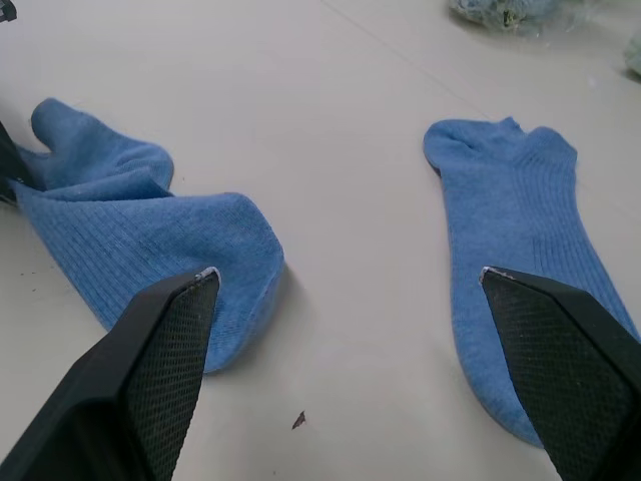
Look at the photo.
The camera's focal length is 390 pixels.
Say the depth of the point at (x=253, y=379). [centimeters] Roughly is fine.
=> 15 cm
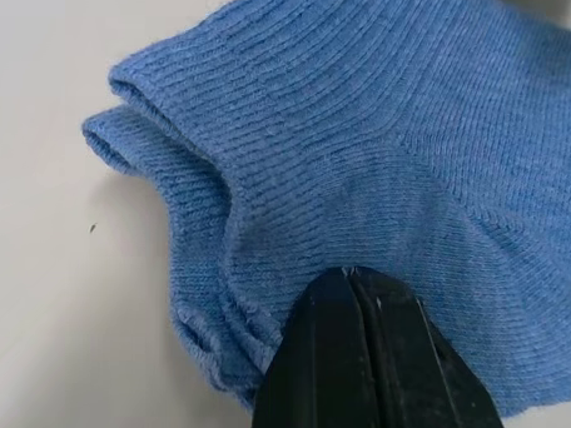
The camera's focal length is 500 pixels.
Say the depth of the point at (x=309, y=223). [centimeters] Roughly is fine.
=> 9 cm
